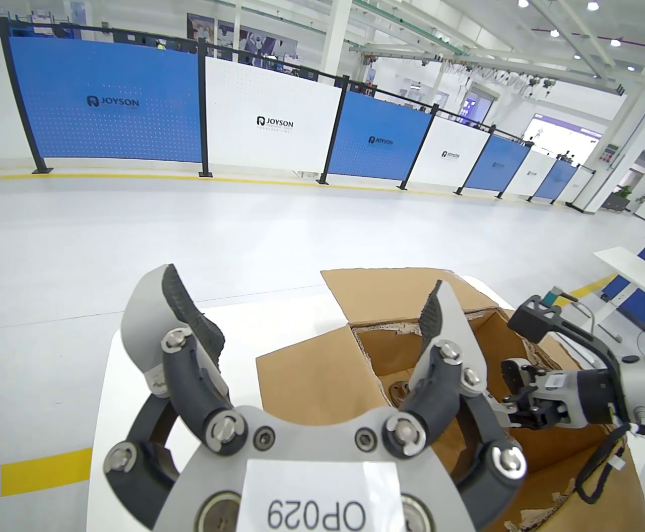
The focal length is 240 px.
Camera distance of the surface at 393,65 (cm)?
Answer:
~559 cm
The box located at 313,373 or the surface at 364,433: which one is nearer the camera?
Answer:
The surface at 364,433
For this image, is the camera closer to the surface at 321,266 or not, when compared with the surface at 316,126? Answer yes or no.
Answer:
Yes
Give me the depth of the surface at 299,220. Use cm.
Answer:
~224 cm
